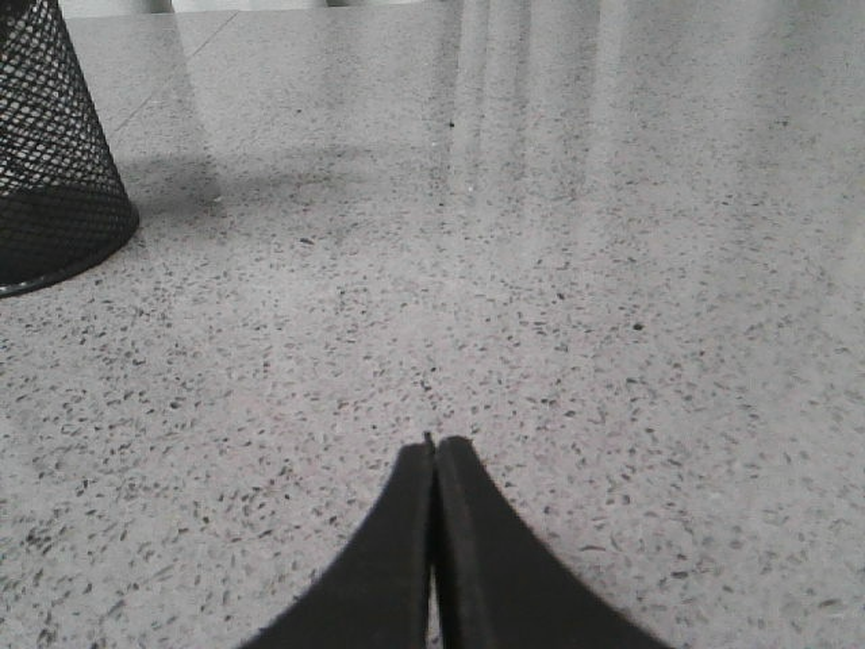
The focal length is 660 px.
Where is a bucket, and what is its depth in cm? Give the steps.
Location: (52, 164)
Edge pixels: (69, 35), (69, 277)
Span in pixels = 277 − 35 = 242 px
Physical span ≈ 8.5 cm
Distance = focal length × physical span / span in pixels = 660 × 8.5 / 242 = 23.2 cm
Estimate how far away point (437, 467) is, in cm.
10.1
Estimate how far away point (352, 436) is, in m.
0.176
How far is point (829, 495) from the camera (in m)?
0.155
